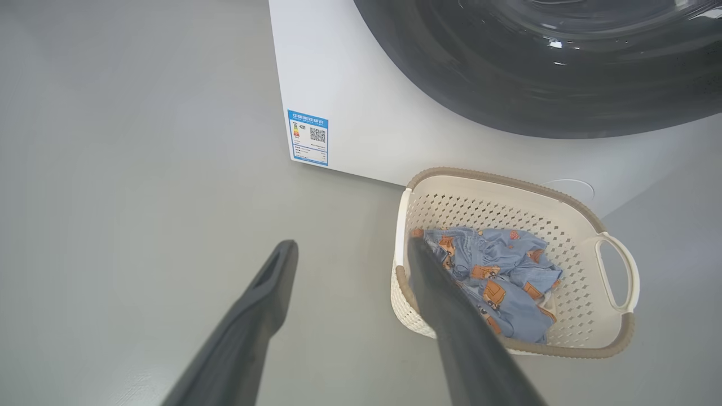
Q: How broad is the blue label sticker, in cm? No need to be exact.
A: 6 cm.
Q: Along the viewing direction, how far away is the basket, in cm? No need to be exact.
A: 43 cm.
